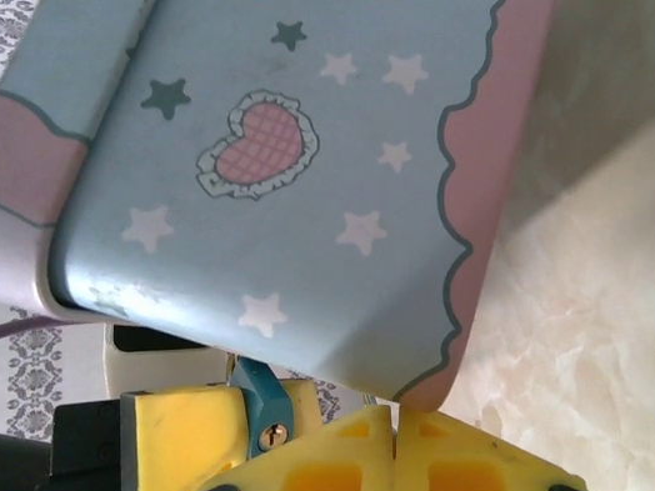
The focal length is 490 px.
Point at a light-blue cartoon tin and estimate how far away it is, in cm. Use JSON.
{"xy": [308, 128], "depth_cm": 7.5}
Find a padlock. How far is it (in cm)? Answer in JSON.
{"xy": [271, 425], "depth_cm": 12.9}
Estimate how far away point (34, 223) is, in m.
0.070
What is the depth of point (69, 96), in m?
0.072
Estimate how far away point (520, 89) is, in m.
0.076
